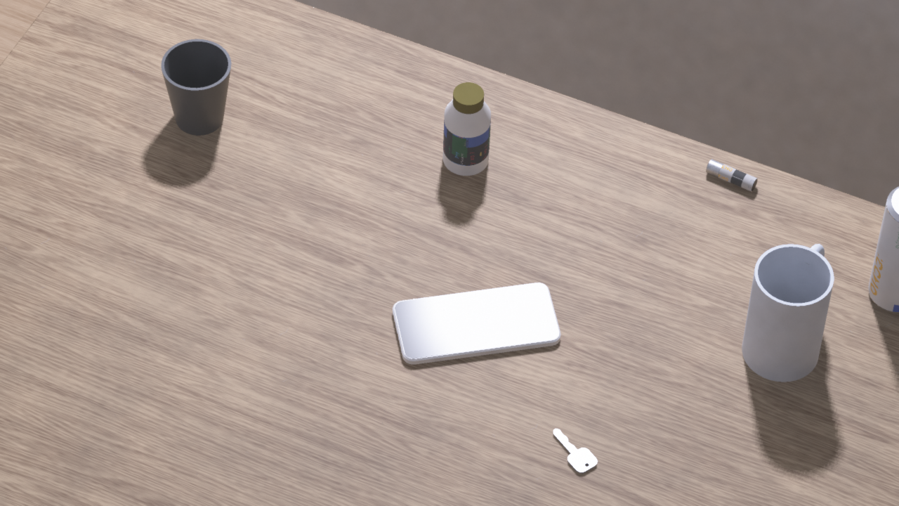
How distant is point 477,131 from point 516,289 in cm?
16.5

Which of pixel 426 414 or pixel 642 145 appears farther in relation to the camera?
pixel 642 145

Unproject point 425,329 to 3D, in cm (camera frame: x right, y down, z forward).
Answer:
(-2.3, 7.2, 275.9)

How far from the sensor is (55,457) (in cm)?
266.6

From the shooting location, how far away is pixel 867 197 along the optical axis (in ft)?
11.221

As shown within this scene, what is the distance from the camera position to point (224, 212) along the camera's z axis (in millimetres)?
2856

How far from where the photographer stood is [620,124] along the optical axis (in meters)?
2.942

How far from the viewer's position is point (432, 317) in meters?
2.769

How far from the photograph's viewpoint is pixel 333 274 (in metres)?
2.810

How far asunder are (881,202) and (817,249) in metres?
0.721

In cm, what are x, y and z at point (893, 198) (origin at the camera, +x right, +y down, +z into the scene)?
(40.9, -5.0, 271.1)

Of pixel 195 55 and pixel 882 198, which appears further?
pixel 882 198

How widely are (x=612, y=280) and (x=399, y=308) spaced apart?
208 millimetres

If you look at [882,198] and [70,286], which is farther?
[882,198]

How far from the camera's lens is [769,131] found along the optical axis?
3.411 metres

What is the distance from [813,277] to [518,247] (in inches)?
11.70

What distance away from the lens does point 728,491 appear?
2660mm

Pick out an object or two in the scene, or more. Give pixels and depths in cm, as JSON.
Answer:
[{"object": "cup", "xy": [197, 84], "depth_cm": 293.1}, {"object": "bottle", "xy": [466, 131], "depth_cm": 284.3}]
